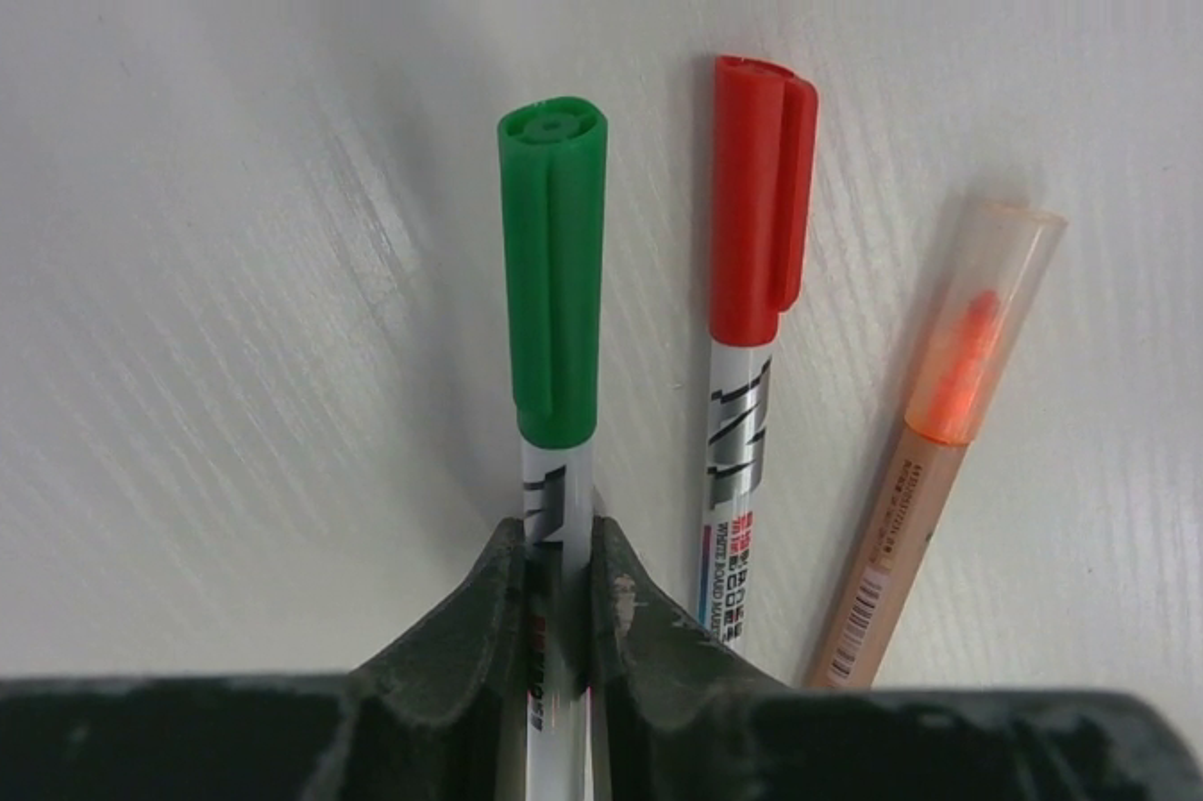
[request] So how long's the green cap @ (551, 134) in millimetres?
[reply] 42
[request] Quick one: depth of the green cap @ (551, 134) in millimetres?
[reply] 83
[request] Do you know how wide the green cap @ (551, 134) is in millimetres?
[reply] 11
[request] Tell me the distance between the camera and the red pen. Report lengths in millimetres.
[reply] 105
